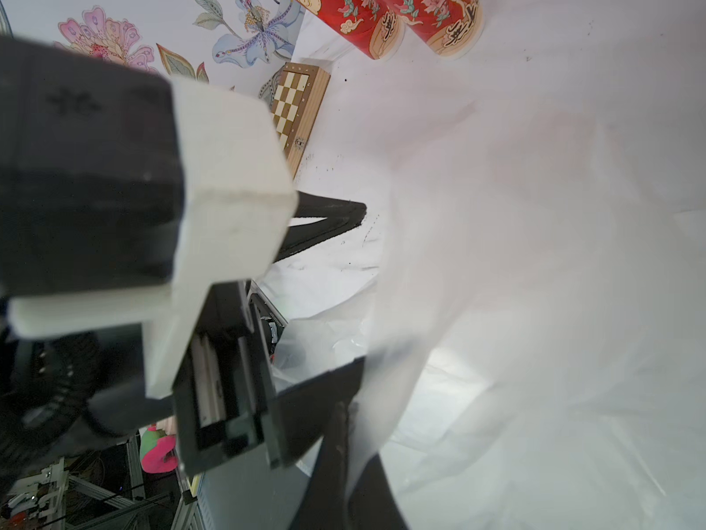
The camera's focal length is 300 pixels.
Input: How far from the camera would you say the spot at pixel (636,298) is? [inches]
Output: 9.0 inches
Input: Distance from camera to the spot at pixel (165,33) minus distance to the spot at pixel (660,469): what is it? [inches]
Output: 12.3 inches
Input: Would you say the spot at pixel (662,478) or the spot at pixel (97,433) is farther from the camera?
Output: the spot at pixel (662,478)
Input: Is the spot at pixel (222,420) farther from the camera than the spot at pixel (588,438)?
Output: no
